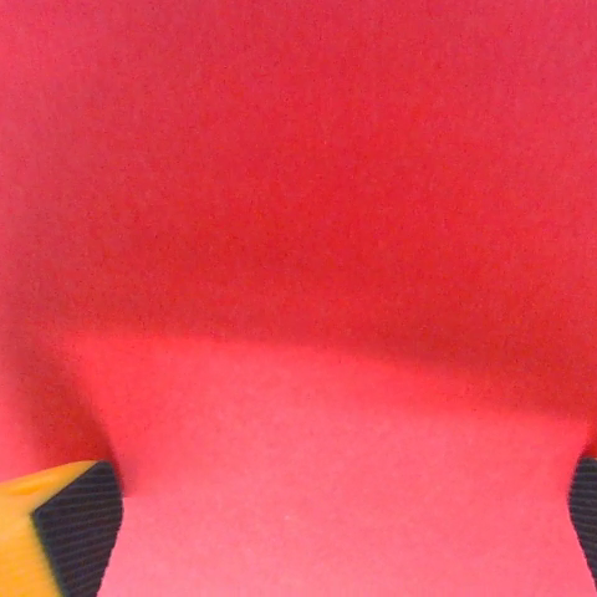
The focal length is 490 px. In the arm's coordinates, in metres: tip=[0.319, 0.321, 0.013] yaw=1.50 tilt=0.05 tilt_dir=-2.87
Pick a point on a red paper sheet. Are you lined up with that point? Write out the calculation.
Red paper sheet: at (483, 192)
Going straight down, the gripper lands at: (345, 484)
Offset right in the image ~ 0.020 m
Offset up in the image ~ 0.056 m
Image right, in the arm's axes = (cos(yaw), sin(yaw)) = (cos(1.50), sin(1.50)) = (0.071, 0.997)
Image up, in the arm's axes = (-sin(yaw), cos(yaw)) = (-0.997, 0.071)
Move = offset right * image right + offset up * image up = 0.020 * (0.071, 0.997) + 0.056 * (-0.997, 0.071) = (-0.054, 0.024) m
New position = tip + move = (0.319, 0.321) + (-0.054, 0.024) = (0.265, 0.345) m
Distance to move = sqrt((-0.054)**2 + 0.024**2) = 0.059 m
Lined up (within 0.02 m)? 0.059 >= 0.02, so no
